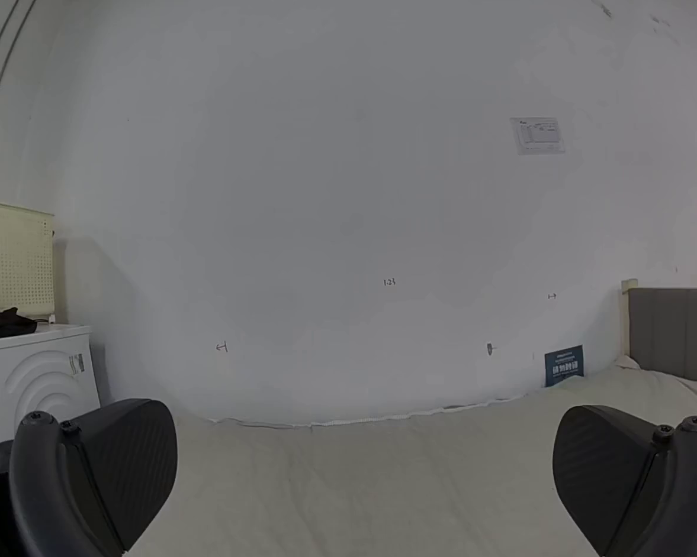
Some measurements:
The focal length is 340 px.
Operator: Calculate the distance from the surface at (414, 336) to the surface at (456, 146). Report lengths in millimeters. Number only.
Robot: 722
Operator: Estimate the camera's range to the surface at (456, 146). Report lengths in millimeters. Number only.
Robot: 1154
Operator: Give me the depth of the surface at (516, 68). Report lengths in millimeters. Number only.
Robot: 1129
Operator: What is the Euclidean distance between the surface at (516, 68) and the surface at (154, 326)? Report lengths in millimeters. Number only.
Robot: 1869
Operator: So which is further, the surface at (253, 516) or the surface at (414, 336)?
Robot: surface at (414, 336)
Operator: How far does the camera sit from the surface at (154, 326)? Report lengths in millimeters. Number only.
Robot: 1249
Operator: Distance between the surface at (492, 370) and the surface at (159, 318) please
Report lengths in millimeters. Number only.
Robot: 1305
